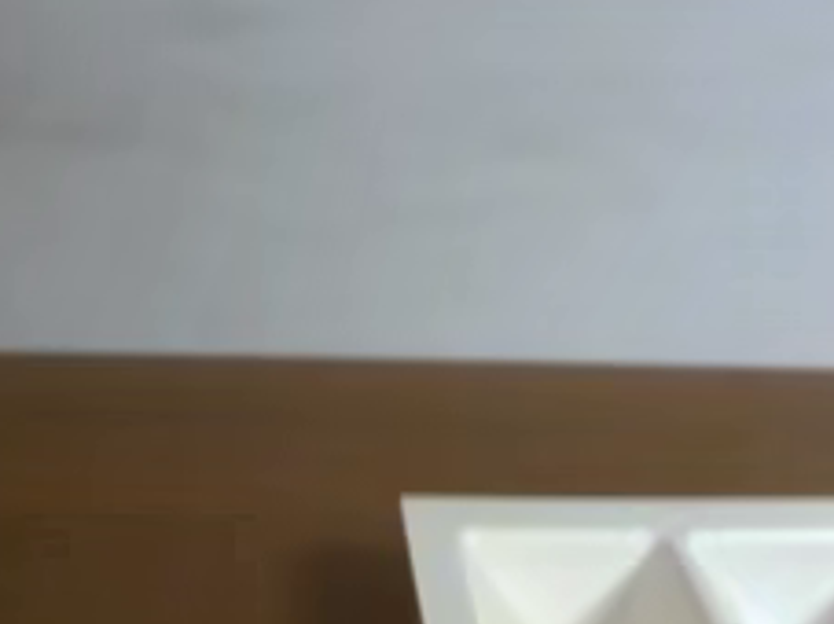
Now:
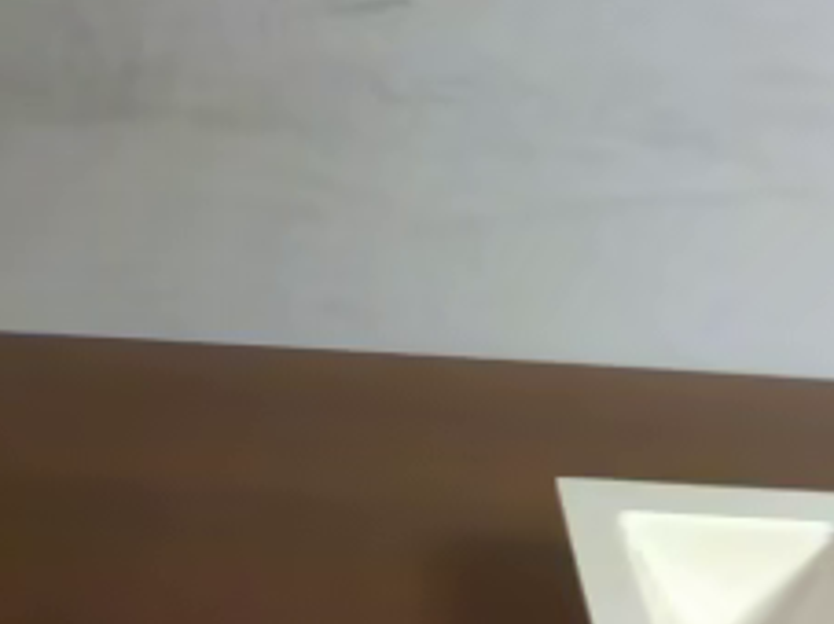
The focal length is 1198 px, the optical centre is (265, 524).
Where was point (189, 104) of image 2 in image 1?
[41, 123]
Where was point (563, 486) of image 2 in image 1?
[407, 503]
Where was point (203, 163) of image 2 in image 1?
[59, 180]
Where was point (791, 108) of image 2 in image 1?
[623, 114]
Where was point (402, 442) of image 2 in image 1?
[264, 452]
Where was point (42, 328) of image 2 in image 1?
out of view
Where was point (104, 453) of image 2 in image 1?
out of view
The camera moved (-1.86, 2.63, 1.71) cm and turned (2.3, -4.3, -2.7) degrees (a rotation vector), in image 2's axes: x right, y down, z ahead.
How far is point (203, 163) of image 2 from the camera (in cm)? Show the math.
Same point in image 1: (59, 180)
Lens distortion: small
Corrected for the turn = (59, 180) rotated by (-2.3, 4.3, 2.7) degrees = (167, 227)
Shift in y = 227 − 163 = 64 px
Pixels from centre = 227 − 524 = -297 px
Depth = (focal length × move down − pixels from centre × move ahead) / shift = (1198 × 2.63 − (-297) × 1.71) / 64 = (3150.74 − (-507.87)) / 64 = 3658.61 / 64 = 57.2 cm
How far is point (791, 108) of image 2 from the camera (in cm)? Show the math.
Same point in image 1: (623, 114)
Lens distortion: small
Corrected for the turn = (623, 114) rotated by (-2.3, 4.3, 2.7) degrees = (736, 177)
Shift in y = 177 − 108 = 69 px
Pixels from centre = 177 − 524 = -347 px
Depth = (focal length × move down − pixels from centre × move ahead) / shift = (1198 × 2.63 − (-347) × 1.71) / 69 = (3150.74 − (-593.37)) / 69 = 3744.11 / 69 = 54.3 cm
